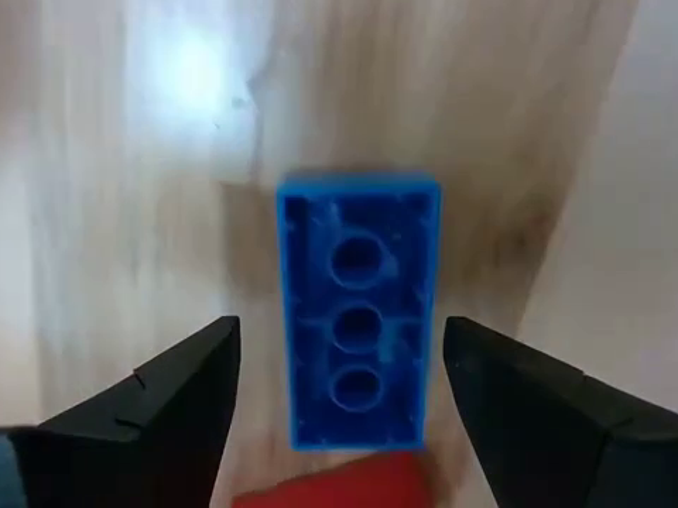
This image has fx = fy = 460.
Input: So how far is the point at (213, 345) from the point at (37, 251), in mm?
Output: 65
Input: Compared with the point at (37, 251), is the point at (213, 345) farther from the camera?
Output: No
Input: Would the point at (625, 199) be more than 180 mm from the camera in this shot?
Output: No
